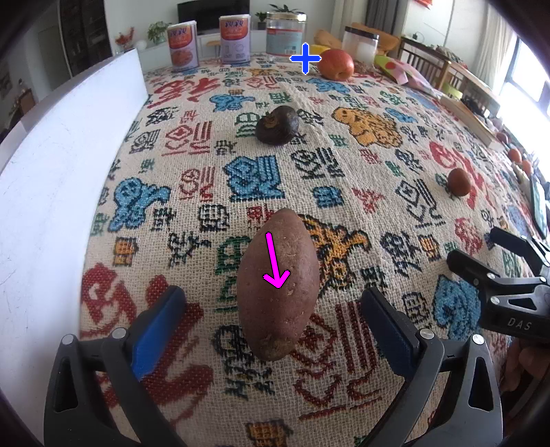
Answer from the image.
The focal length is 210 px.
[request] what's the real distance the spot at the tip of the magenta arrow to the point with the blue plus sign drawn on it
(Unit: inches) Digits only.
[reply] 21.2
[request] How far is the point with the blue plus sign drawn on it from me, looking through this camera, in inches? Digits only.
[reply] 15.4
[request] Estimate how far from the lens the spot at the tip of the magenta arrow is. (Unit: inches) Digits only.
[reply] 3.3
